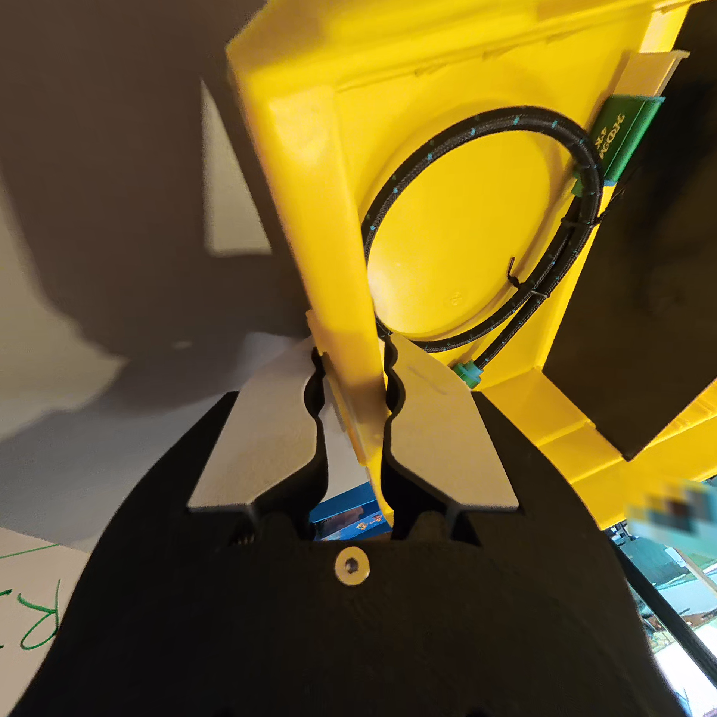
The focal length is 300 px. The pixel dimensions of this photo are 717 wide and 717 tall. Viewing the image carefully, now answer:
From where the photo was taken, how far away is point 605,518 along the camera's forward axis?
164 millimetres

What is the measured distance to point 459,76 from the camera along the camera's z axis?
0.318ft

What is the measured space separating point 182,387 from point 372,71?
138 millimetres

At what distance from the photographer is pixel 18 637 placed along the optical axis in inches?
12.38

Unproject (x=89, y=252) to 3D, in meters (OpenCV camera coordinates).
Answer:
(-0.087, -0.034, 0.097)

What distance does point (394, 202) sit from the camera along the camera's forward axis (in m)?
0.108

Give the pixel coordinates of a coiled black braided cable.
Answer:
(500,128)

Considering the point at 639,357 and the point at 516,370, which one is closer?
the point at 639,357

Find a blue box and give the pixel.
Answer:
(345, 516)

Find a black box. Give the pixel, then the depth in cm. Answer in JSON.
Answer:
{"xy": [651, 295], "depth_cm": 14.4}

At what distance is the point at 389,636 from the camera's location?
1.67 inches

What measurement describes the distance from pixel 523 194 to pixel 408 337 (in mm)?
82

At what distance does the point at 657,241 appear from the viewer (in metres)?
0.136

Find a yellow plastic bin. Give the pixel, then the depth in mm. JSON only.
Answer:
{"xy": [458, 240], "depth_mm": 137}

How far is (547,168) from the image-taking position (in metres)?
0.129

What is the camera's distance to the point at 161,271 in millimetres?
107

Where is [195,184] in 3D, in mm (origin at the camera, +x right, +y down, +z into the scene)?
(-51, -55, 95)

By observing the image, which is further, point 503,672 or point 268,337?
point 268,337

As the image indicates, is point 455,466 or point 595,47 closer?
point 455,466

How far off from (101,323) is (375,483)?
0.137 metres

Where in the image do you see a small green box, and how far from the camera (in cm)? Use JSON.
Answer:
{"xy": [620, 139], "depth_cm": 11.8}
